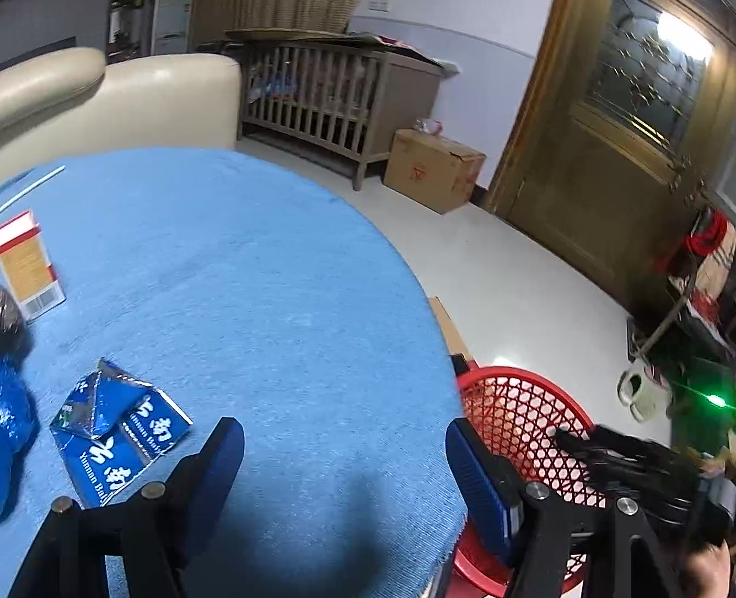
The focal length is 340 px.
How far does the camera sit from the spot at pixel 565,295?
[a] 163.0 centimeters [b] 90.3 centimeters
a

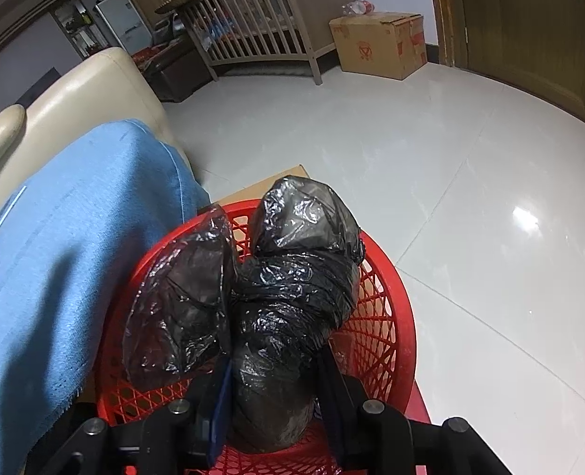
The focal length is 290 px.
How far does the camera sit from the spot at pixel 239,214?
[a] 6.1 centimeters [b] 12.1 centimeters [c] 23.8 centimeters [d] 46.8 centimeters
c

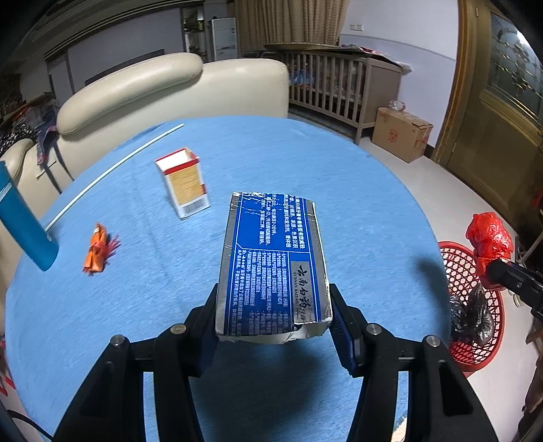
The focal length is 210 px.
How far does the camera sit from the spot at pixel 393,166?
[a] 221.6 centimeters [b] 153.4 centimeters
b

